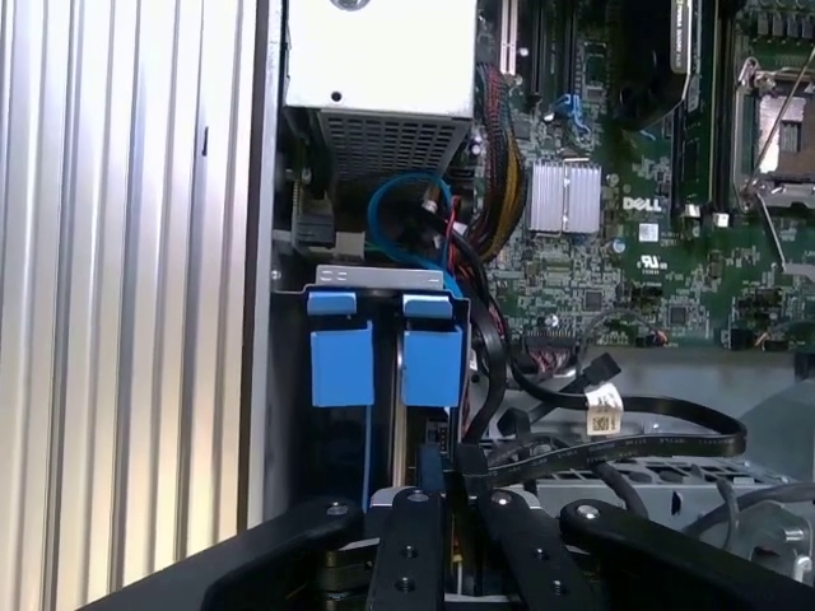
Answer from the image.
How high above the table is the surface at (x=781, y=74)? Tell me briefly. It's 18 mm up.
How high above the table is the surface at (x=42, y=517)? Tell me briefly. Its height is 0 mm.
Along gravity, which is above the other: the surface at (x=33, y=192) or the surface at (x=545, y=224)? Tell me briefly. The surface at (x=545, y=224) is higher.
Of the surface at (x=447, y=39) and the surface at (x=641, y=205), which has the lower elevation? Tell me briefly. The surface at (x=641, y=205) is lower.
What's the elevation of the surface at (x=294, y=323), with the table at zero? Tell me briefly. It's 141 mm up.
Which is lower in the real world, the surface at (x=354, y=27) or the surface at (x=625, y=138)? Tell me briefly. The surface at (x=625, y=138) is lower.
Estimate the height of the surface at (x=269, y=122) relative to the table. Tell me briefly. It's 167 mm up.
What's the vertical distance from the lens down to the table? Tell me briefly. The camera is at 326 mm.
